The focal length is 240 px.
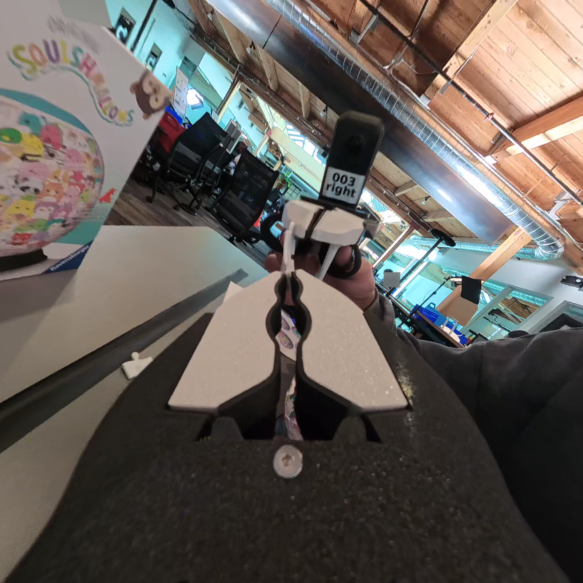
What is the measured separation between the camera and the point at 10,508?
11.0 centimetres

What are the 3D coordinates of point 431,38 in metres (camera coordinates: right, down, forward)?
(1.688, -3.049, 2.947)

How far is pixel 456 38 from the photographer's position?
277.3cm

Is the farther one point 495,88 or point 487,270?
point 487,270

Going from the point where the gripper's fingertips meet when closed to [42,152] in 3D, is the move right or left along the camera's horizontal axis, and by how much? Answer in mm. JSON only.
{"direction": "left", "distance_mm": 155}

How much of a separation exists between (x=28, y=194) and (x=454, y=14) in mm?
4202

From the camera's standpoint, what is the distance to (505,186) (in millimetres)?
3272

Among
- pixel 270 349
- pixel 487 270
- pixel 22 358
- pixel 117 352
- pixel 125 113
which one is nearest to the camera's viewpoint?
pixel 270 349

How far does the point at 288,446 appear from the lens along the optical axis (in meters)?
0.051

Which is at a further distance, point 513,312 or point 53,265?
point 513,312

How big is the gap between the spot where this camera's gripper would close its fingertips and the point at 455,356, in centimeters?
44.1

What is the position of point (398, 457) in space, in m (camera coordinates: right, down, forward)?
(0.022, 0.034, 0.050)

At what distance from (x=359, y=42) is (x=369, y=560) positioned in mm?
4906

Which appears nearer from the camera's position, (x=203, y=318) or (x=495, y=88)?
(x=203, y=318)

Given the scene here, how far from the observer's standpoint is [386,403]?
0.209 feet

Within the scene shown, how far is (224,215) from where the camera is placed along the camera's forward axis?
2.272 m

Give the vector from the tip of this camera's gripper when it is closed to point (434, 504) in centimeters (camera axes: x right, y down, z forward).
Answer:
(2.7, 4.7, -10.0)

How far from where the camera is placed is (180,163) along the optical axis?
8.372 feet

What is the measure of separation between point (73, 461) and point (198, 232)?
52.0 centimetres

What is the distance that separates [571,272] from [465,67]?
3607 mm

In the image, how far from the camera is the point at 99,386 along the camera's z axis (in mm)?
175

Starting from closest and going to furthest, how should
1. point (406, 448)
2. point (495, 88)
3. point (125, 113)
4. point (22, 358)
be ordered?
point (406, 448)
point (22, 358)
point (125, 113)
point (495, 88)

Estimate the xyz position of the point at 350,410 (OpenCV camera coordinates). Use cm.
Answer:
(1.5, 3.0, 6.3)

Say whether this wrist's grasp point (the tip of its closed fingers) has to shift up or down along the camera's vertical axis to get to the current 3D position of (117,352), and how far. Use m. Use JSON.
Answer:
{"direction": "down", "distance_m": 0.061}

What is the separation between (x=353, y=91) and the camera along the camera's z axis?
3.525m

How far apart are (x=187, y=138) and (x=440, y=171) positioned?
3600 mm

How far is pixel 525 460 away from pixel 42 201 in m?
0.622
